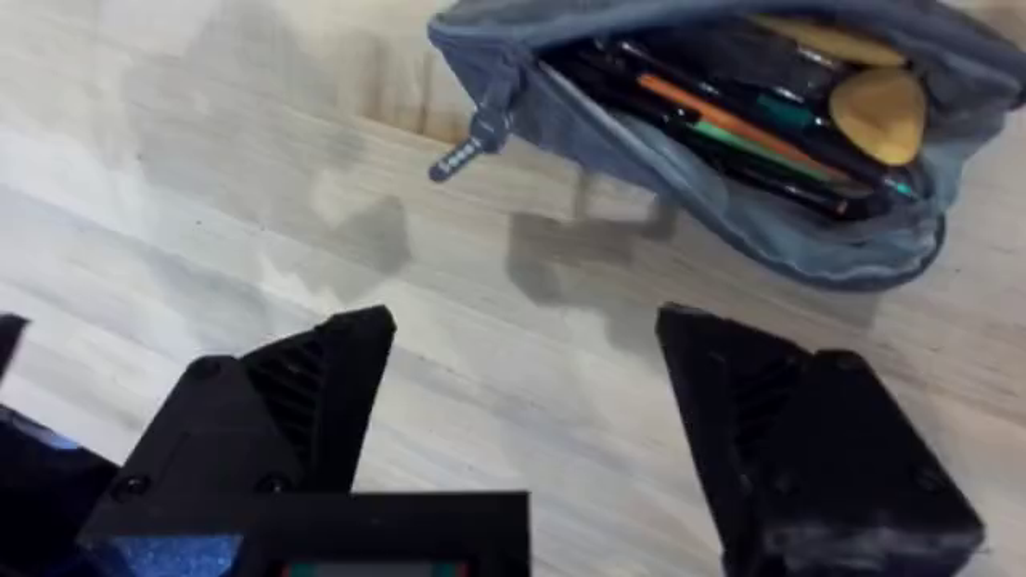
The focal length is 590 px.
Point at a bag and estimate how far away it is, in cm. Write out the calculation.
Position in the image: (642, 161)
Endpoints: (457, 145), (983, 145)
Size in pixels = 983 - 457 = 526 px
Actual size ≈ 20.2 cm
Depth = focal length · actual size / size in pixels = 590 · 20.2 / 526 = 22.7 cm
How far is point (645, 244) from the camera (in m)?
0.316
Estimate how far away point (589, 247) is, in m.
0.327
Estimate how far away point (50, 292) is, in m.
0.491
